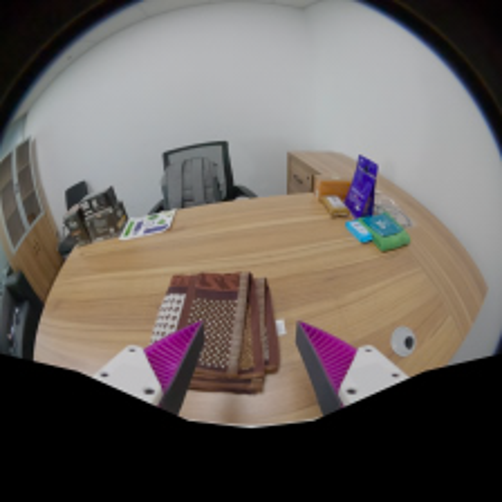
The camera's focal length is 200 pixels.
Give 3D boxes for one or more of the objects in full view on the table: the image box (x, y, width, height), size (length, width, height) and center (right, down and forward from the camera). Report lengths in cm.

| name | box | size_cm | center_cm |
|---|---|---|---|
| brown patterned folded cloth | [152, 273, 126, 119] | [19.2, 18.4, 5.9] | [-5.8, 12.5, 27.9] |

